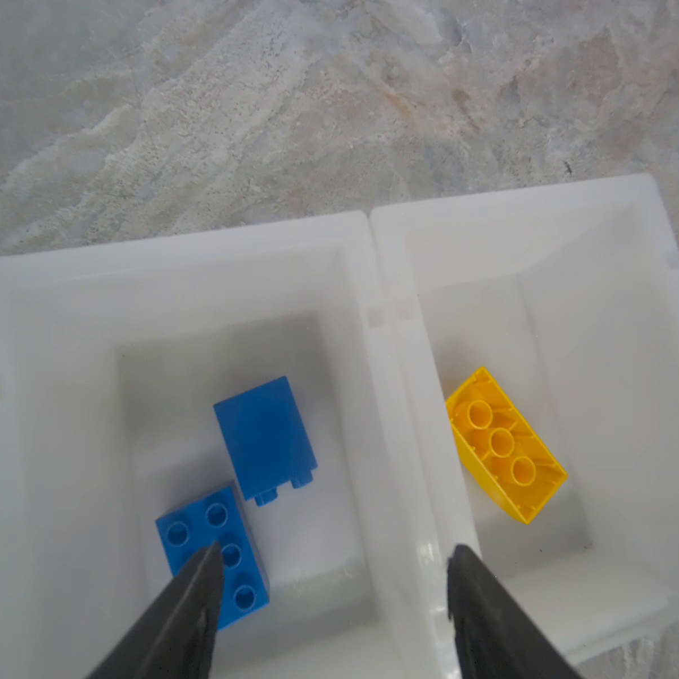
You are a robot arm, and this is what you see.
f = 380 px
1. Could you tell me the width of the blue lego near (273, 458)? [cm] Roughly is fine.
3 cm
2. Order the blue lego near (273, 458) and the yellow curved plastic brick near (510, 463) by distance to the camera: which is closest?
the blue lego
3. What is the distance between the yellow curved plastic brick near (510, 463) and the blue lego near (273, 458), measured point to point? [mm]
112 mm
